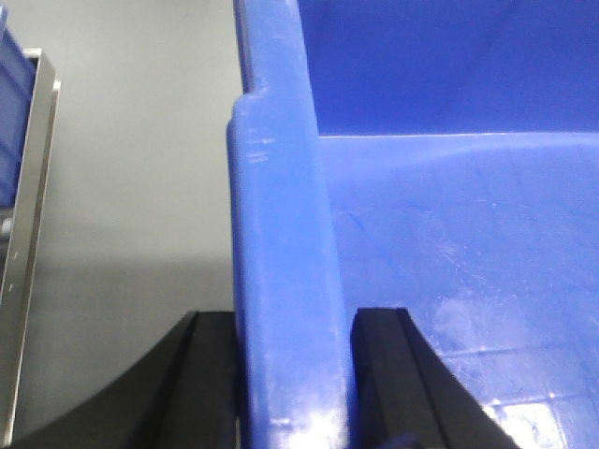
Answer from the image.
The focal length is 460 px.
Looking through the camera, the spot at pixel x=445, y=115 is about 32 centimeters away.
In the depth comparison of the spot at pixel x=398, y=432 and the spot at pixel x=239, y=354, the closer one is the spot at pixel x=398, y=432.
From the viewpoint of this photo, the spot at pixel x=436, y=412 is 8 centimeters away.
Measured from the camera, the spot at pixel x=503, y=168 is 33 centimeters away.
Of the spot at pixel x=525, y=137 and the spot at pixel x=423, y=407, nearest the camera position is the spot at pixel x=423, y=407.
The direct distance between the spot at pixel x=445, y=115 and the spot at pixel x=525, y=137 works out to 8 centimeters.
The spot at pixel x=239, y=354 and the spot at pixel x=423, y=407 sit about 4 centimeters from each other.
